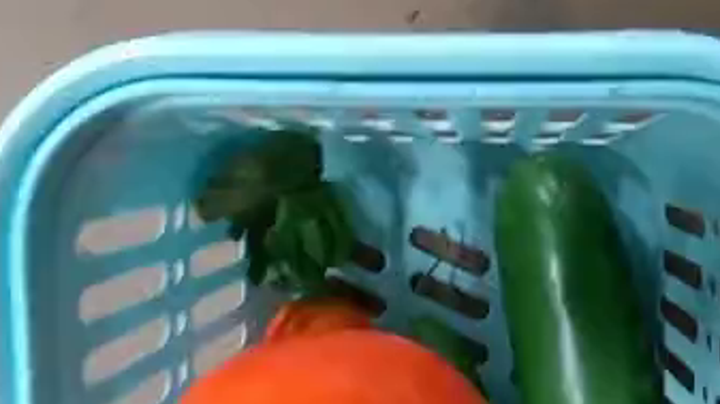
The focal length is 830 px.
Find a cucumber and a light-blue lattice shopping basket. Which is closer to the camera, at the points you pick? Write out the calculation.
Cucumber: at (580, 332), depth: about 28.2 cm
Light-blue lattice shopping basket: at (105, 300), depth: about 22.5 cm
Comparison: 22.5 < 28.2
Closer to the camera: light-blue lattice shopping basket
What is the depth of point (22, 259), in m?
0.18
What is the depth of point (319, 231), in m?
0.30
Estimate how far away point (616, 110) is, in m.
0.18
